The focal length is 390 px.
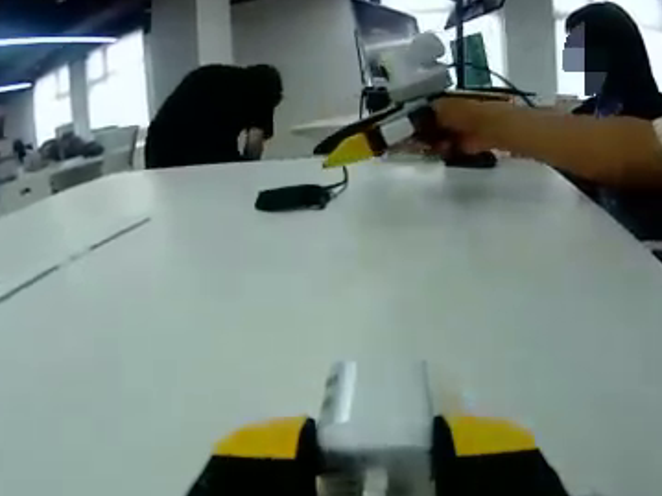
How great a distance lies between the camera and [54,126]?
515.5 centimetres

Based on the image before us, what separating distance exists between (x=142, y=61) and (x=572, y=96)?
606.2 cm

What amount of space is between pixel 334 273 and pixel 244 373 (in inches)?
4.81

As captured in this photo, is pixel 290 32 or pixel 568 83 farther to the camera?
pixel 290 32

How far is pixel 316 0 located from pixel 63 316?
5.27 metres

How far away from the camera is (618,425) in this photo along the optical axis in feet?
0.38

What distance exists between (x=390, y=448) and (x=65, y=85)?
24.859ft

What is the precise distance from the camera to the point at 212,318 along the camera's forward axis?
24.4 centimetres

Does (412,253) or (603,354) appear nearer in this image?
(603,354)

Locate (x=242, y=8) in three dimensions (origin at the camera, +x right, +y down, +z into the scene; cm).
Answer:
(-132.6, -336.0, 465.6)

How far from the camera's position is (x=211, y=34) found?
3.92m

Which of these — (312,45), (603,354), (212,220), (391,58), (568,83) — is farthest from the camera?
(312,45)

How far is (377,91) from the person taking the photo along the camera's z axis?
2.798 feet

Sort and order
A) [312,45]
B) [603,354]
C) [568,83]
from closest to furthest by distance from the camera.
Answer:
[603,354] < [568,83] < [312,45]

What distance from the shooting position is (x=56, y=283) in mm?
317

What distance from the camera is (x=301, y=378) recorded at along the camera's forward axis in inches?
7.19

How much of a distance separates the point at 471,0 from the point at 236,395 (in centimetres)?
190.6

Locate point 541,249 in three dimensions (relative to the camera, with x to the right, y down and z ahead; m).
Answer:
(0.176, 0.002, 0.293)

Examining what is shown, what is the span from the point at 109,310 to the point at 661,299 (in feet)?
1.31

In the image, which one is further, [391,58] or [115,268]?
[391,58]

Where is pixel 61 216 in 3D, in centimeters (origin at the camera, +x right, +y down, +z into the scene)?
(-50.9, -5.4, 60.2)

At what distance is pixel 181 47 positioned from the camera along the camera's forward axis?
12.411ft

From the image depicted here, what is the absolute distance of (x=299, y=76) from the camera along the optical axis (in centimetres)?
475.4
